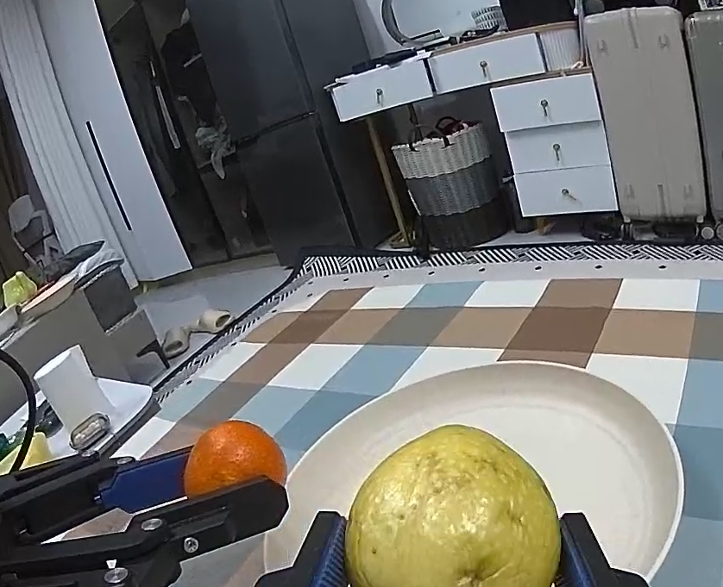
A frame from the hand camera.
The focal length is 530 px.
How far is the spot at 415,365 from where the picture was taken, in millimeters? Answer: 409 mm
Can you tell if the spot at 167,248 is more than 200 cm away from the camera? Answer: yep
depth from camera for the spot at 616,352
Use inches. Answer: 13.0 in
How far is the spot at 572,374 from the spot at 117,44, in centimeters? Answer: 345.9 cm
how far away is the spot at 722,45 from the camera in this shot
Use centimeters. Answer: 119.9 cm
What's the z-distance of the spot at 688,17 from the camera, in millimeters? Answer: 1263 mm
